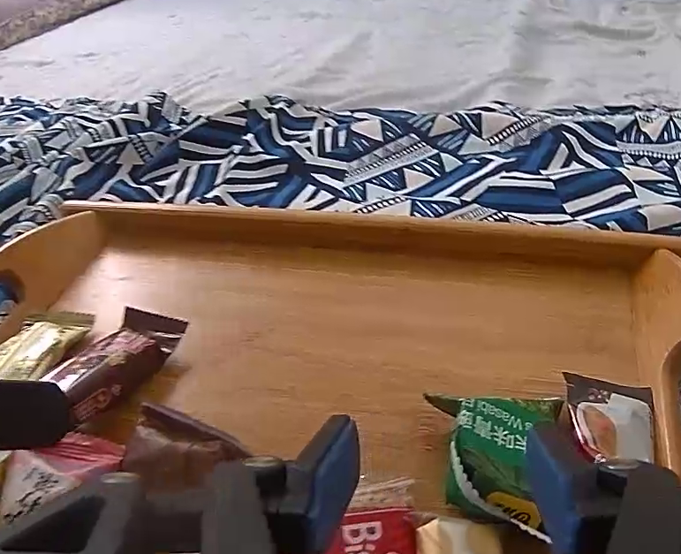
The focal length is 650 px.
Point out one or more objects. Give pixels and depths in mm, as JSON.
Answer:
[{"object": "small white-and-brown sachet", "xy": [607, 422], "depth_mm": 209}, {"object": "green foil snack packet", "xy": [497, 444], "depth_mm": 199}]

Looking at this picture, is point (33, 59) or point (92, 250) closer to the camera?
point (92, 250)

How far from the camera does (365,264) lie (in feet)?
1.076

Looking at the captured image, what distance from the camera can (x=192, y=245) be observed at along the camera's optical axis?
1.192ft

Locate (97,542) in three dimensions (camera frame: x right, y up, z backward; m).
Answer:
(-0.030, -0.031, -0.071)

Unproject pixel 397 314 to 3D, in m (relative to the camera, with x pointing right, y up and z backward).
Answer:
(0.025, -0.017, -0.296)

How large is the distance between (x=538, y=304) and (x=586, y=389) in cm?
6.9

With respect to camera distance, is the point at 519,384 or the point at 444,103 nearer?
the point at 519,384

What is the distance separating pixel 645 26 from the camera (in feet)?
2.365

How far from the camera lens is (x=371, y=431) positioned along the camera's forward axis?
0.790 feet

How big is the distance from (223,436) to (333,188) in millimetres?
236

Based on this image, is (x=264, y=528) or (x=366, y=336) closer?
(x=264, y=528)

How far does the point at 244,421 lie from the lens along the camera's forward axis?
0.252 meters

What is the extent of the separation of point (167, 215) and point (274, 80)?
31.4 centimetres

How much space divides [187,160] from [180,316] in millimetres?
196

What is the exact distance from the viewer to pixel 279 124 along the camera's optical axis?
19.15 inches

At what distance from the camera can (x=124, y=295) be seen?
1.089 feet

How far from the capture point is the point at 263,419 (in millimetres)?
252
